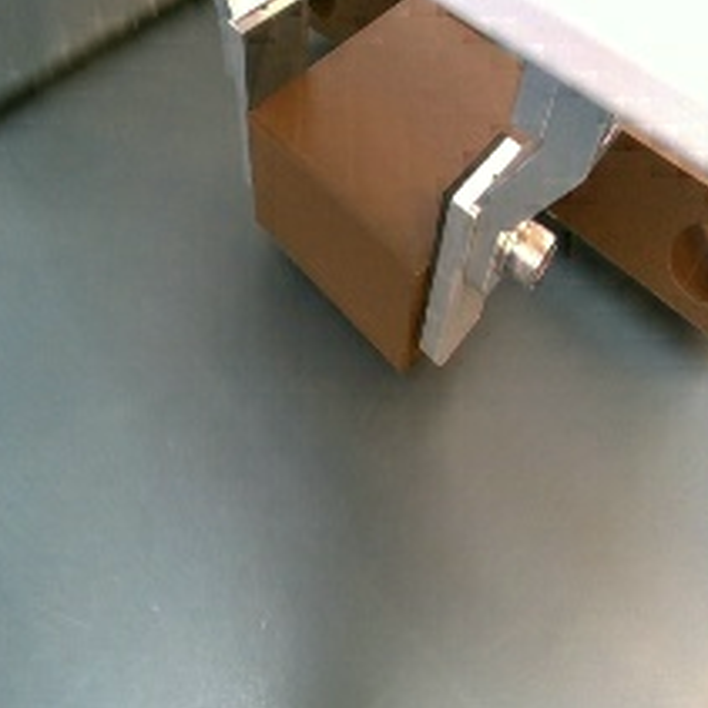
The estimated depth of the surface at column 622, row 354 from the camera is 16.1 cm.
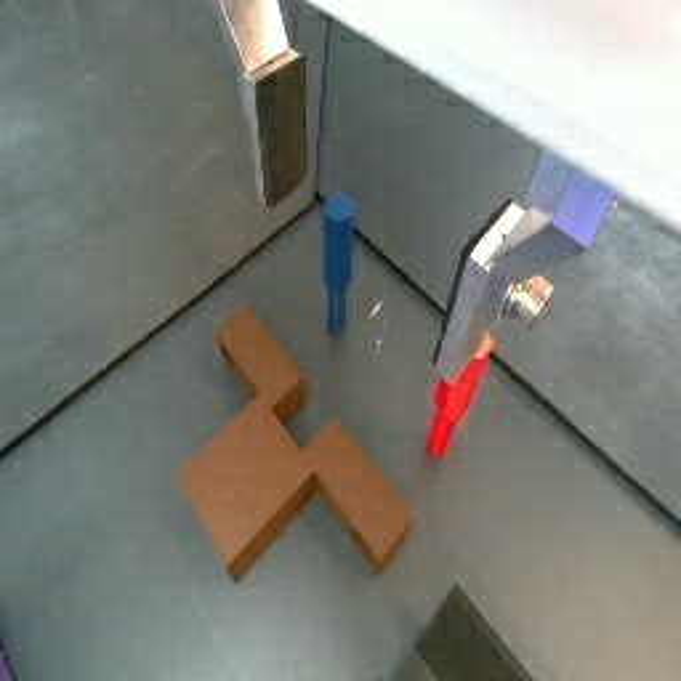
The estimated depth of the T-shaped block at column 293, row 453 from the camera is 28.0 cm.
